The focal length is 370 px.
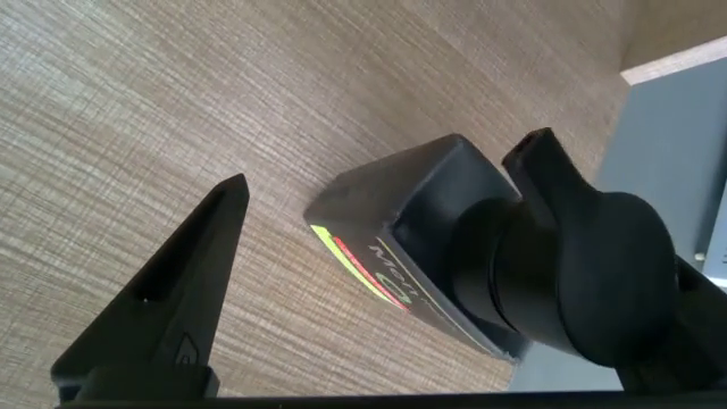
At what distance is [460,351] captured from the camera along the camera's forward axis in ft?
0.717

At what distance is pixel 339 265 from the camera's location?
194mm

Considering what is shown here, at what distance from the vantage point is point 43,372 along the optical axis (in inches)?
5.78

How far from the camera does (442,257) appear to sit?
103 millimetres
